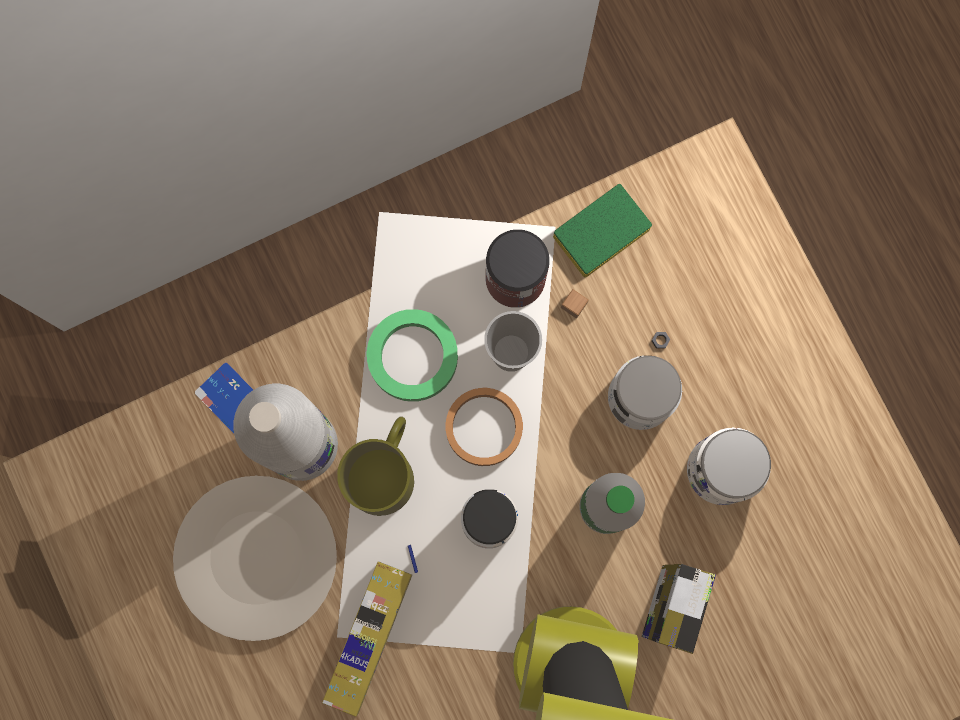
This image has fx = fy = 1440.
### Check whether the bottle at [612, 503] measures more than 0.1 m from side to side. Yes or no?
no

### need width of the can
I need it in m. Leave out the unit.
0.07

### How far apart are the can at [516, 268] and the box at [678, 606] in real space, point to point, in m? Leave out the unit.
0.43

